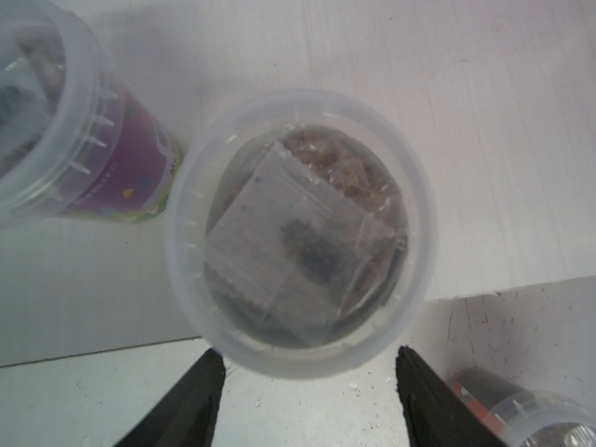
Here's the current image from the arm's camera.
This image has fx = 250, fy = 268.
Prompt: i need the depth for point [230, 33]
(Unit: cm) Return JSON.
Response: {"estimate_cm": 14.6}

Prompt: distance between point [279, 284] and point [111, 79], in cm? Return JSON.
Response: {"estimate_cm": 8.1}

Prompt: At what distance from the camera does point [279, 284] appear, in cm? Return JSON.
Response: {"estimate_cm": 6.7}

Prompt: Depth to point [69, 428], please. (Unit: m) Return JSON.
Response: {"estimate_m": 0.191}

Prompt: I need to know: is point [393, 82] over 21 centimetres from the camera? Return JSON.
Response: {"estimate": false}

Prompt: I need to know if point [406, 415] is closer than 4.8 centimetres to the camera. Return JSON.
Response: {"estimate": false}

